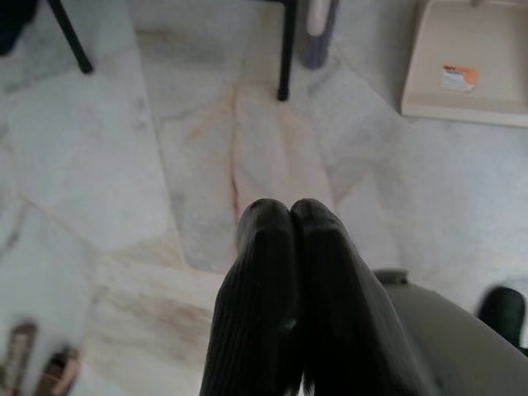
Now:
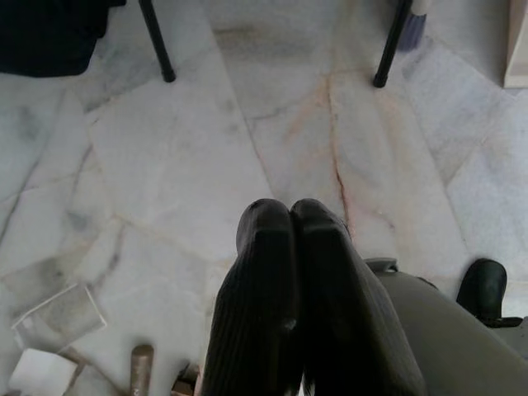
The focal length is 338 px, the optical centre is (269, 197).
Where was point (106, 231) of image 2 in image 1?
[8, 210]
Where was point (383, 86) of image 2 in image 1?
[286, 100]
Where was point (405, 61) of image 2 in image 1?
[311, 79]
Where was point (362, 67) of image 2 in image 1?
[270, 80]
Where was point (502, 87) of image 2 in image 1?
[400, 113]
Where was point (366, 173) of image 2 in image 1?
[261, 182]
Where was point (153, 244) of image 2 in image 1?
[51, 227]
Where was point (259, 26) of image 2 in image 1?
[178, 31]
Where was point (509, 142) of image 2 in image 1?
[401, 167]
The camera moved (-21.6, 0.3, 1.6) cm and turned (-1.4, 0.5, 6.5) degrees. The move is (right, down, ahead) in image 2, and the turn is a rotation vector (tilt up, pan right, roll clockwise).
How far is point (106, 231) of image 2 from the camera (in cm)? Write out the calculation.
Same point in image 1: (8, 210)
Lens distortion: small
Corrected for the turn = (8, 210) rotated by (1.4, -0.5, -6.5) degrees = (6, 232)
Shift in x = 6 - 106 = -100 px
Pixels from centre = 6 - 269 = -263 px
Depth = (focal length * move right - pixels from centre * move ahead) / shift = (338 * (-21.6) - (-263) * 1.6) / (-100) = (-7300.8 - (-420.8)) / (-100) = -6880 / (-100) = 68.8 cm
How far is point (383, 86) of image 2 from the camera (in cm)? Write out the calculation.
Same point in image 1: (286, 100)
Lens distortion: small
Corrected for the turn = (286, 100) rotated by (1.4, -0.5, -6.5) degrees = (272, 90)
Shift in x = 272 - 383 = -111 px
Pixels from centre = 272 - 269 = 3 px
Depth = (focal length * move right - pixels from centre * move ahead) / shift = (338 * (-21.6) - 3 * 1.6) / (-111) = (-7300.8 - 4.8) / (-111) = -7305.6 / (-111) = 65.8 cm
